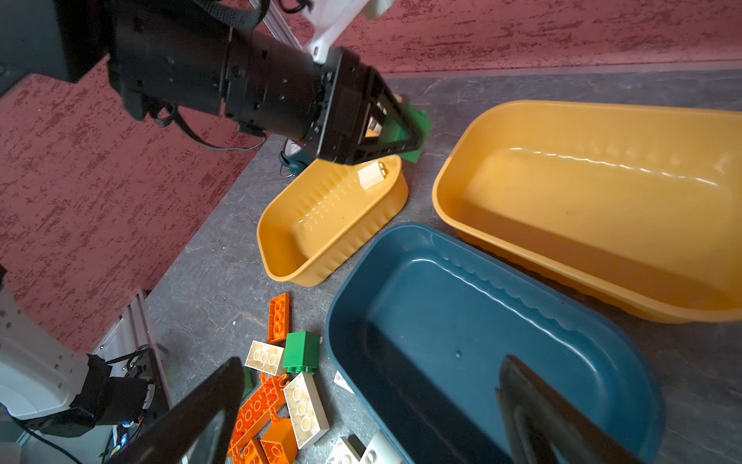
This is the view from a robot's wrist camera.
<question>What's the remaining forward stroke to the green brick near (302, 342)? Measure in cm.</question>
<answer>I'd say 17.2 cm.</answer>
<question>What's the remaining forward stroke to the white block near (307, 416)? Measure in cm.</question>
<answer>I'd say 11.1 cm.</answer>
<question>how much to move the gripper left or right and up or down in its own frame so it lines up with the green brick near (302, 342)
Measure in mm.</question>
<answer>You'd move 83 mm to the left and 182 mm down.</answer>
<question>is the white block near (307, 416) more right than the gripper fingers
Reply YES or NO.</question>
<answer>NO</answer>
